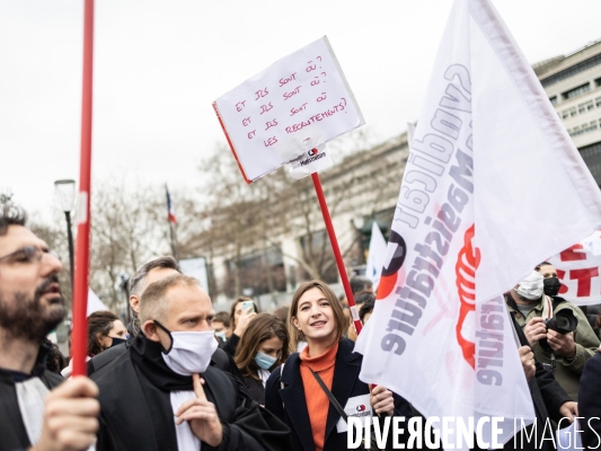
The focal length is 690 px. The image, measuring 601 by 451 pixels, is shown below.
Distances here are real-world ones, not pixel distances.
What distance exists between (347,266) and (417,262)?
51.2 m

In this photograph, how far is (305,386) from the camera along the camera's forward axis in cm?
404

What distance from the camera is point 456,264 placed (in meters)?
3.05

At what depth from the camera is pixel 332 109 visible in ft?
13.4

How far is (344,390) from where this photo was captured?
394cm

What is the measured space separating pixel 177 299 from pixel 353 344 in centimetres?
168

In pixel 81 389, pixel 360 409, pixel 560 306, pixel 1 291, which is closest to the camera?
pixel 81 389

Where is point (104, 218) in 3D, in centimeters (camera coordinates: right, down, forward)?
(-979, -37, 3468)

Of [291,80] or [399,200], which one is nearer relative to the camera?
[399,200]

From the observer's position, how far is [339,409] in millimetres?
3722

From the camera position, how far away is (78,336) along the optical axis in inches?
74.1

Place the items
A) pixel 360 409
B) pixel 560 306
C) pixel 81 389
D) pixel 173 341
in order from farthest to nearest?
pixel 560 306
pixel 360 409
pixel 173 341
pixel 81 389

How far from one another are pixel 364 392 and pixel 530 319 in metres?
1.49

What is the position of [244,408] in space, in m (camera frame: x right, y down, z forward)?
(-0.25, 0.80, 3.04)

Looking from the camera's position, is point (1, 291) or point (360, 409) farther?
point (360, 409)

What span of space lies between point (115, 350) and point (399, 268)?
145 cm

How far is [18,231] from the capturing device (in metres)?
2.38

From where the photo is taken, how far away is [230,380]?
319 centimetres

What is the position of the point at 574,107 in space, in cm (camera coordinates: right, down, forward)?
(1873, -805, 4742)

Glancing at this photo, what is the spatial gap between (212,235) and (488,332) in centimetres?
4259

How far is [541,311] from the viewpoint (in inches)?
198

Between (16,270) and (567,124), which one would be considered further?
(567,124)

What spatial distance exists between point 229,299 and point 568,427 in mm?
67373
